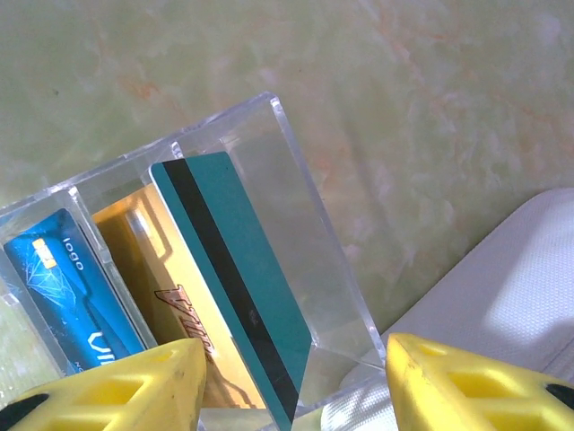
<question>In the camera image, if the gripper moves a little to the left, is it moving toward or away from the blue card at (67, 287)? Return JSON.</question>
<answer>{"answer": "toward"}</answer>
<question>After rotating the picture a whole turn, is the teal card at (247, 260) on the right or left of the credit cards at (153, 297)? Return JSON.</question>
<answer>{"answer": "right"}</answer>
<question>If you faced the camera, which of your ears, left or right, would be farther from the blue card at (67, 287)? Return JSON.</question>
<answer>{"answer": "left"}</answer>
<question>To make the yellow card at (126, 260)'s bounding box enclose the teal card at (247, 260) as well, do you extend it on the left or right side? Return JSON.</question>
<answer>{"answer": "right"}</answer>
